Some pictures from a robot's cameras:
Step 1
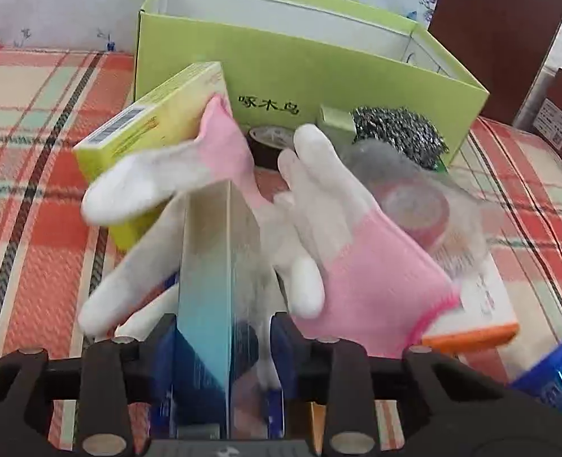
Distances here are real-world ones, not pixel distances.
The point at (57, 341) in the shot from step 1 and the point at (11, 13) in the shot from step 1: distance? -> ~14.0 inches
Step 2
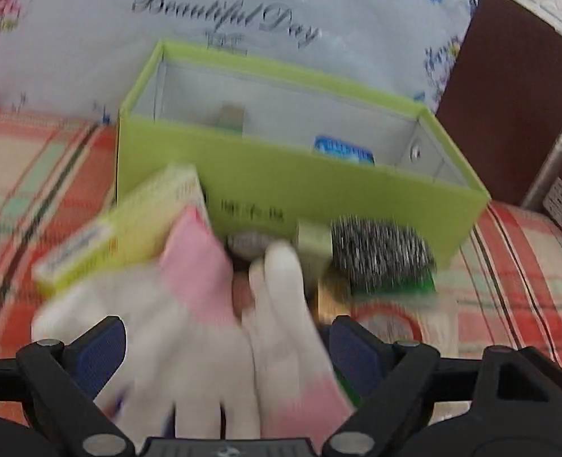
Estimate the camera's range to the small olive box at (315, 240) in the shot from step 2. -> ~9.6 inches
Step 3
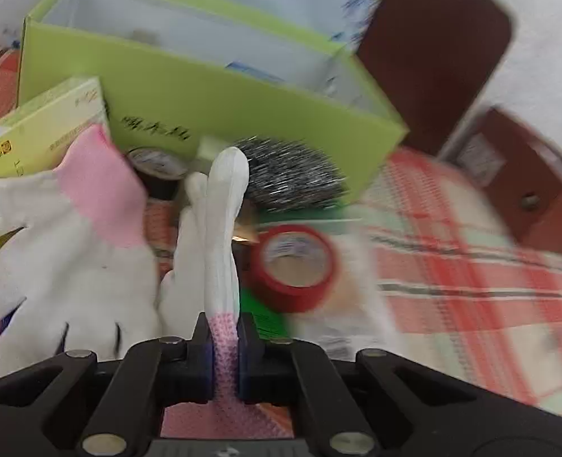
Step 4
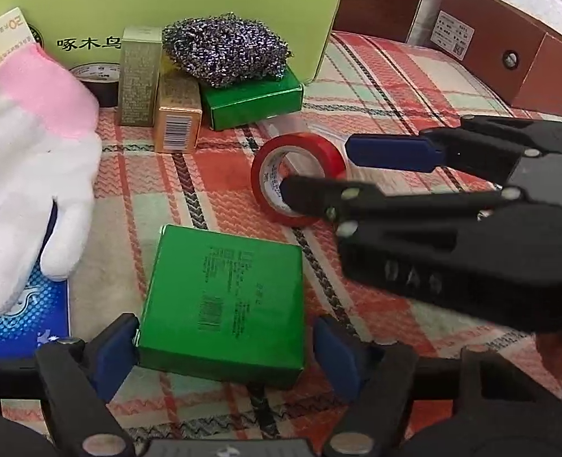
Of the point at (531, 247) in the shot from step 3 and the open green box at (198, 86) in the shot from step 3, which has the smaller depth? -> The open green box at (198, 86) in the shot from step 3
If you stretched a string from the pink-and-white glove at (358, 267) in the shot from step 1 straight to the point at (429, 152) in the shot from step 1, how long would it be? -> ~5.7 inches
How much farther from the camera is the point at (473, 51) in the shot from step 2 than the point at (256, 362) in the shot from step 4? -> 9.9 inches
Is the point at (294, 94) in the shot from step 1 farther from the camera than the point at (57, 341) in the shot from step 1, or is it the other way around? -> The point at (294, 94) in the shot from step 1
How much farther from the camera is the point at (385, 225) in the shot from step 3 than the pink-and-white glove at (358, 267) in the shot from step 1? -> 8.0 inches
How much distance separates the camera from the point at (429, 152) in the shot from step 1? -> ~10.9 inches
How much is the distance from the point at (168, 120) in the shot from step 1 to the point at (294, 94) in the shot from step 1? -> ~4.4 inches
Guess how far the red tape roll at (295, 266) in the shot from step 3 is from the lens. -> ~8.7 inches
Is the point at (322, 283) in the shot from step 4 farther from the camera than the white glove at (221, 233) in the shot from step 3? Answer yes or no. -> Yes
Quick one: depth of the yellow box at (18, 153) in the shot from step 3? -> ~6.6 inches
